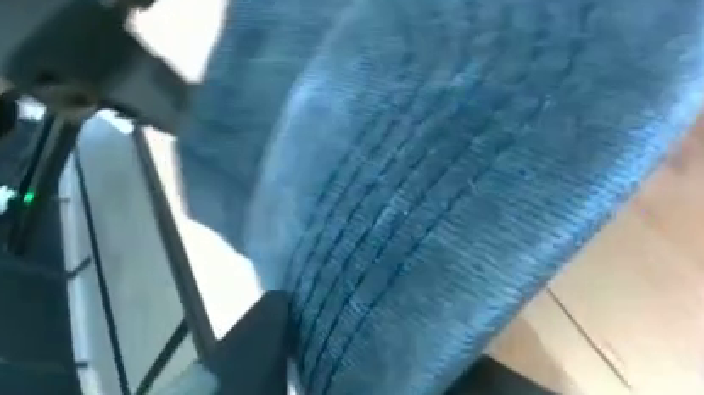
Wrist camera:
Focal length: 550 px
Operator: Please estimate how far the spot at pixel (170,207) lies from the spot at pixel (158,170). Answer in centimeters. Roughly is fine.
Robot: 4 cm
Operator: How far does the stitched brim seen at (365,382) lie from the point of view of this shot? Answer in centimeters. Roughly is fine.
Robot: 8 cm
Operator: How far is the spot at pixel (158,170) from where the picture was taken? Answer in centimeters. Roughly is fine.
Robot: 37 cm
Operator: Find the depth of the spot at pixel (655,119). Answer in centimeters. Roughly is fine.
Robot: 7 cm
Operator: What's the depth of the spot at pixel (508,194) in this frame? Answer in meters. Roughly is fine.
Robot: 0.07 m
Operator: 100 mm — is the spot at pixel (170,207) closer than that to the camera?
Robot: No
